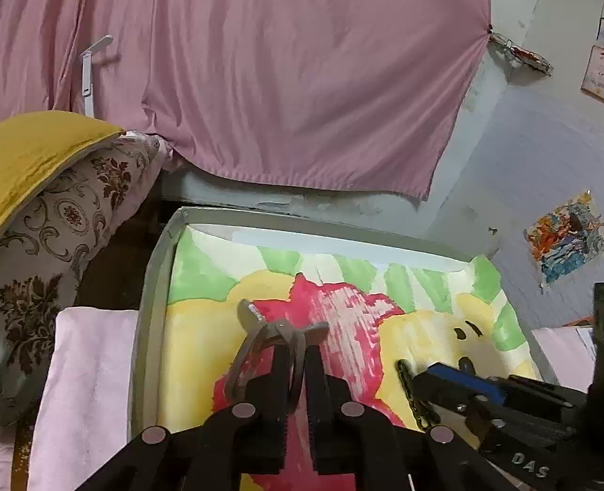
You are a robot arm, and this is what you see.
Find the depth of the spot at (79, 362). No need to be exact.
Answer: About 122 millimetres.
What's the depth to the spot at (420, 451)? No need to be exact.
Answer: About 57 millimetres.
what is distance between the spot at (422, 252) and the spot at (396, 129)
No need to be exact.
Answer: About 1004 millimetres.
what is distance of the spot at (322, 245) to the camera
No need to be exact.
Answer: About 270 millimetres.
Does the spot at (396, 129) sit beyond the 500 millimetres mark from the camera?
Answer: Yes.
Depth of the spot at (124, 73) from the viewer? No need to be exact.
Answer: About 821 millimetres.
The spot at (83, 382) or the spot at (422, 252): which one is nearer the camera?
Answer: The spot at (83, 382).
